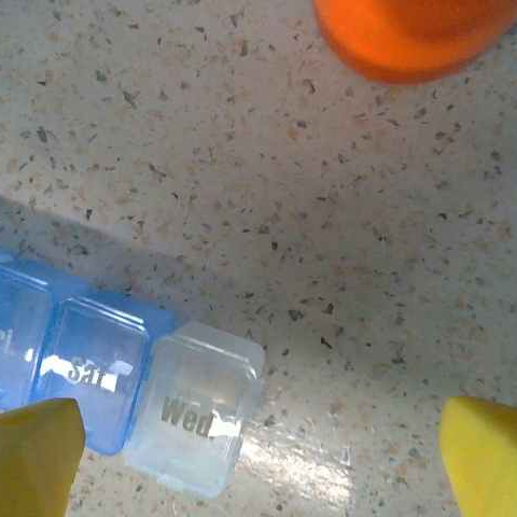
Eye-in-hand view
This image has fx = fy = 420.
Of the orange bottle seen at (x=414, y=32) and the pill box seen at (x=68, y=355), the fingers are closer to the pill box.
